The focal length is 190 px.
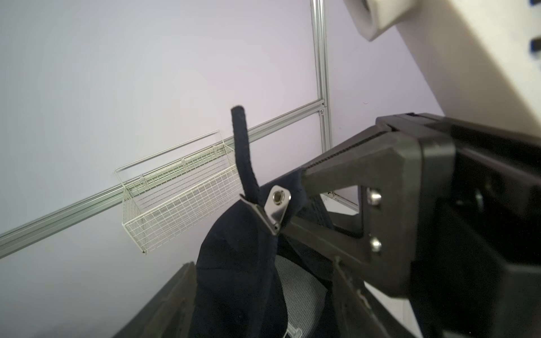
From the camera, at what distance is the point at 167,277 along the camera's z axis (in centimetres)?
59.6

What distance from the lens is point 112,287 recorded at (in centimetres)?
51.4

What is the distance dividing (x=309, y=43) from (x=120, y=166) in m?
0.664

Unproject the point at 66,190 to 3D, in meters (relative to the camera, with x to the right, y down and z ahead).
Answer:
(-0.424, 0.048, 0.403)

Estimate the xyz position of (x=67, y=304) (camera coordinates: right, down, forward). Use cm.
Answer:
(-48.9, 31.7, 46.6)

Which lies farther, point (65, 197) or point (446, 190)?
point (65, 197)

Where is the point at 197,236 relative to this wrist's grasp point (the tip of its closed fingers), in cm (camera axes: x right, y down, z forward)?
(-22.2, 16.1, 52.2)

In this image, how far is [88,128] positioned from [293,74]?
571 millimetres

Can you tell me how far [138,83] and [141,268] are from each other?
468 mm

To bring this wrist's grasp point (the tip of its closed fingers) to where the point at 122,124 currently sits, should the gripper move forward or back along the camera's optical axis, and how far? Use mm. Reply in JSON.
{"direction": "forward", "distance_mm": 329}

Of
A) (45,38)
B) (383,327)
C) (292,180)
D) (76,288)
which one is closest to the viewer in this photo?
(383,327)

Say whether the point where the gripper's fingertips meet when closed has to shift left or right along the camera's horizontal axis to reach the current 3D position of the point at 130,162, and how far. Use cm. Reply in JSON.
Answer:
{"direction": "left", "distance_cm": 32.1}

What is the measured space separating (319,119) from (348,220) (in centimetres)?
71.6

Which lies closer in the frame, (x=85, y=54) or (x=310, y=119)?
(x=85, y=54)

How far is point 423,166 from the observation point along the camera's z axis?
0.210 feet

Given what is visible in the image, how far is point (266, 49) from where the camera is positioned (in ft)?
1.860

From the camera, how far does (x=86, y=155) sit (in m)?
0.405

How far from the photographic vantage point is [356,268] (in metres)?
0.088

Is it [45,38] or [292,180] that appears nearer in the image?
[292,180]

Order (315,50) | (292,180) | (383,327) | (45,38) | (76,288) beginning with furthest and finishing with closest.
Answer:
1. (315,50)
2. (76,288)
3. (45,38)
4. (292,180)
5. (383,327)

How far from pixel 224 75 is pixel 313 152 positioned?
0.469 metres

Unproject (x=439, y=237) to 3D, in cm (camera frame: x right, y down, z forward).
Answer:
(6.2, 2.4, 6.7)

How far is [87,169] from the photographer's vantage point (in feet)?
1.353

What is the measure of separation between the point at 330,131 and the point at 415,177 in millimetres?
779

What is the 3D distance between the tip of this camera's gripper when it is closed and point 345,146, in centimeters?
7.3

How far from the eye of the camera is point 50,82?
35.0 cm

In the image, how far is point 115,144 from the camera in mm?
428
